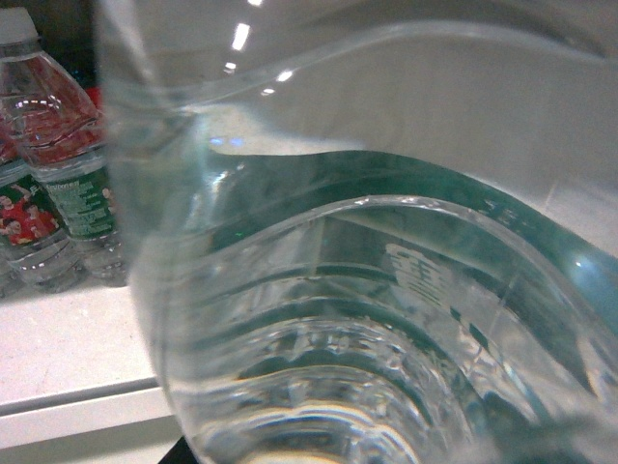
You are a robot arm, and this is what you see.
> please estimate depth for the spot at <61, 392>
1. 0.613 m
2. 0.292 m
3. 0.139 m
2. 0.292 m
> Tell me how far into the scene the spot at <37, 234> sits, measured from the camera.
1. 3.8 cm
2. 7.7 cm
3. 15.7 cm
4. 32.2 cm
4. 32.2 cm
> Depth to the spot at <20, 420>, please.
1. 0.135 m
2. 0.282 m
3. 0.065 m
2. 0.282 m
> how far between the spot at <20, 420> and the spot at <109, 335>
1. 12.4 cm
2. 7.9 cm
2. 7.9 cm
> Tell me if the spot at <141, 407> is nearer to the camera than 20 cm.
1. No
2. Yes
1. No
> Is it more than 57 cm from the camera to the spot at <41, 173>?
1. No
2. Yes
1. No
